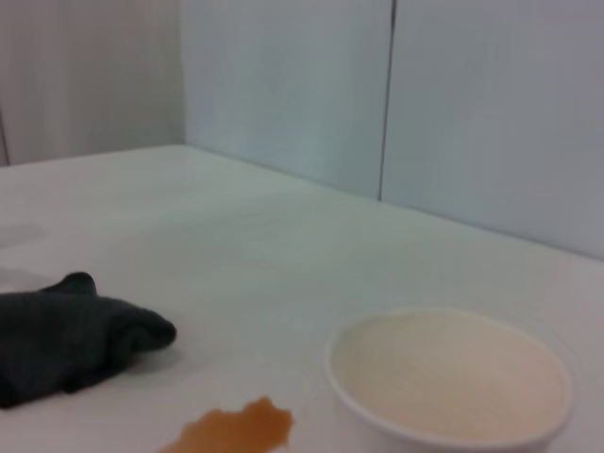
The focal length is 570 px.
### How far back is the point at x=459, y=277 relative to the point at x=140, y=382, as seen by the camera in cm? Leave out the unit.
13.5

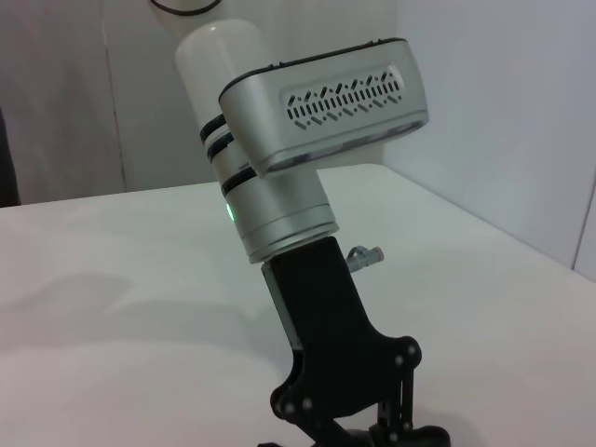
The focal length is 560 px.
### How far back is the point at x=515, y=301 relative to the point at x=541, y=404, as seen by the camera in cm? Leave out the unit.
13.5

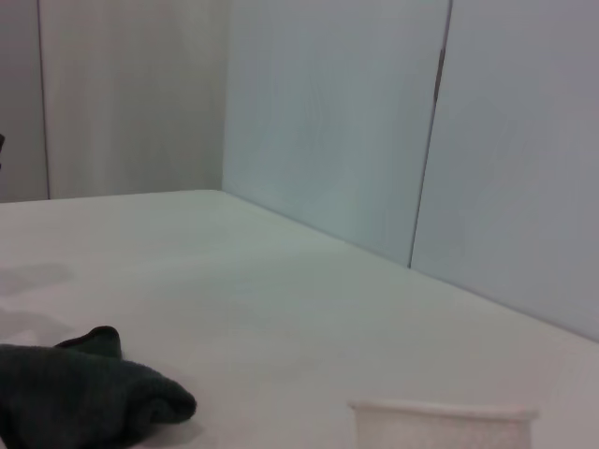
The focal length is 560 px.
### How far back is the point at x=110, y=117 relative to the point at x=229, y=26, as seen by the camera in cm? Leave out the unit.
58.7

